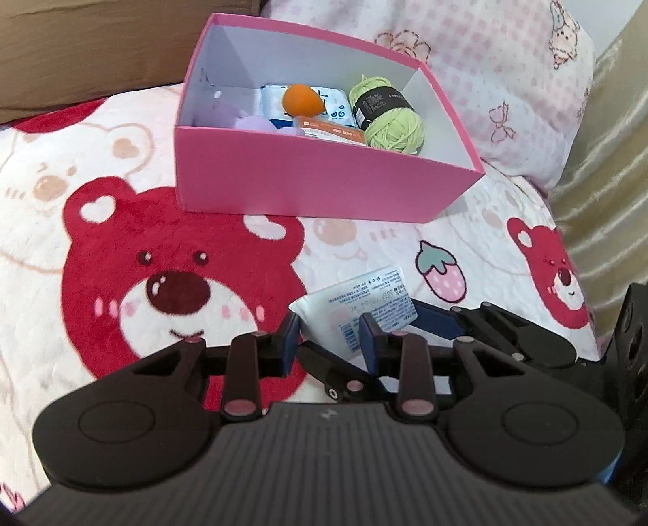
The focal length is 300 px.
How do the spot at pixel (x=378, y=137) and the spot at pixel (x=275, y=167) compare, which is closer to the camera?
The spot at pixel (x=275, y=167).

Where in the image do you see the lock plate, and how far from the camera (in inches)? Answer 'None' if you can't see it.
None

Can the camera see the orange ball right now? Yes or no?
Yes.

